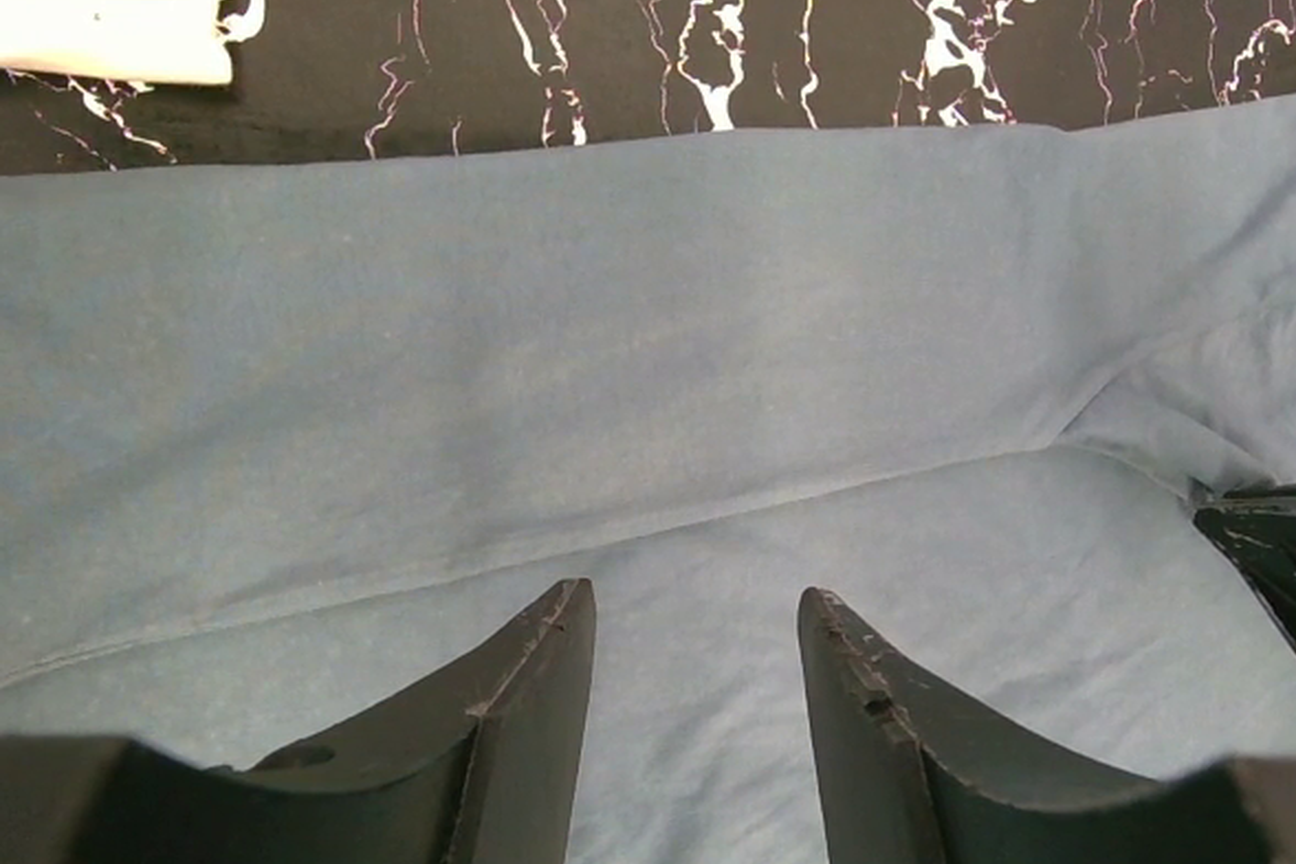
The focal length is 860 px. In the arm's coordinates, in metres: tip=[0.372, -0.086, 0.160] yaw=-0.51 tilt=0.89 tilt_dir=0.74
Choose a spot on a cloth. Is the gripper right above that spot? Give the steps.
Cloth: at (324, 410)
Where the gripper would land: (541, 536)
Error right in the picture ≈ -0.065 m
Error up in the picture ≈ 0.039 m
Picture right, in the arm's axes = (cos(yaw), sin(yaw)) = (cos(-0.51), sin(-0.51)) = (0.873, -0.488)
Picture up, in the arm's axes = (-sin(yaw), cos(yaw)) = (0.488, 0.873)
Move = error right × picture right + error up × picture up = -0.065 × (0.873, -0.488) + 0.039 × (0.488, 0.873) = (-0.038, 0.066) m
Target = tip + move = (0.372, -0.086) + (-0.038, 0.066) = (0.334, -0.020) m
Distance to move = √((-0.038)² + 0.066²) = 0.076 m
Lined up (within 0.02 m)? 0.076 ≥ 0.02, so no
